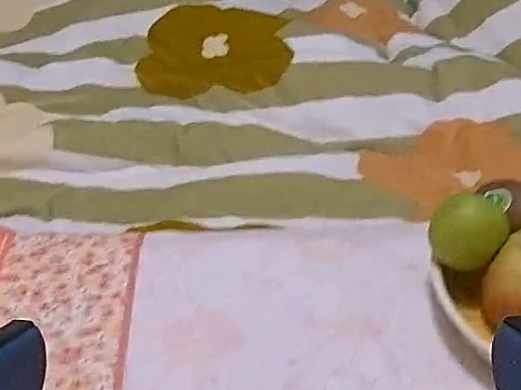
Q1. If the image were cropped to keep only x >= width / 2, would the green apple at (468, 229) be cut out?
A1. no

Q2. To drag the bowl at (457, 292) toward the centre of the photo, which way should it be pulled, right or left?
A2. left

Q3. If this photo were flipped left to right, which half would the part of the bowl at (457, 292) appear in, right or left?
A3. left

